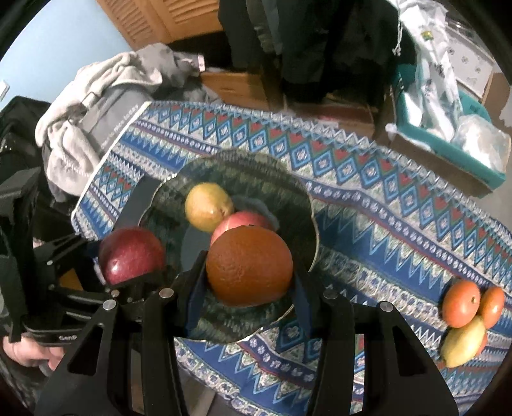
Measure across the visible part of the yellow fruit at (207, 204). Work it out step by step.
Real size ≈ 5.7 cm
Edge pixels: (189, 222), (223, 189)
Size in pixels = √((223 - 189)² + (222 - 189)²) = 47 px
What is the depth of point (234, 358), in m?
0.19
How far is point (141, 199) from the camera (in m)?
0.33
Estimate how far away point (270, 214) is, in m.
0.24
